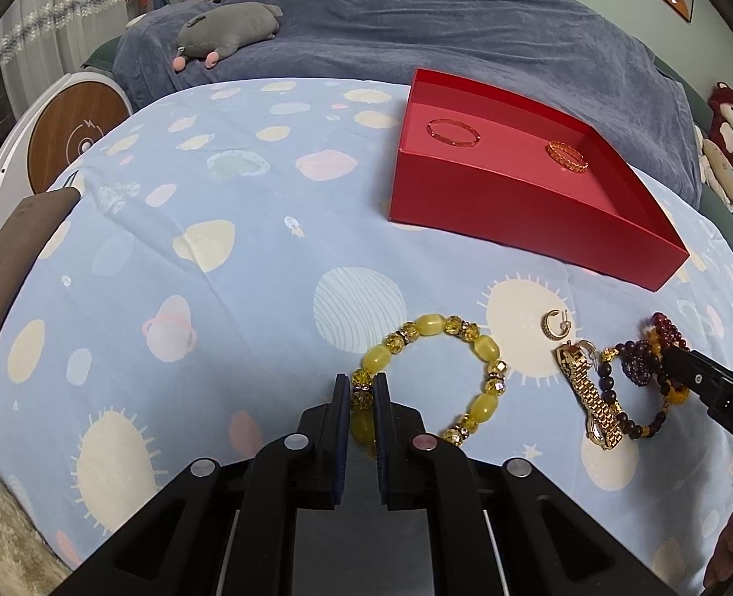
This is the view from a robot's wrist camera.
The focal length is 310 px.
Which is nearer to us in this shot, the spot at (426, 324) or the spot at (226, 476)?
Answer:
The spot at (226, 476)
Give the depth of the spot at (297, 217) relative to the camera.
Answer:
18.4 cm
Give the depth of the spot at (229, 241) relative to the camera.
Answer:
16.9 cm
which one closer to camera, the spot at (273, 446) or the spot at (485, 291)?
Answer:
The spot at (273, 446)
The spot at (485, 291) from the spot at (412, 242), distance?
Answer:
5.1 cm
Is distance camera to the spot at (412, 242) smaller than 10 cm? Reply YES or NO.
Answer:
NO
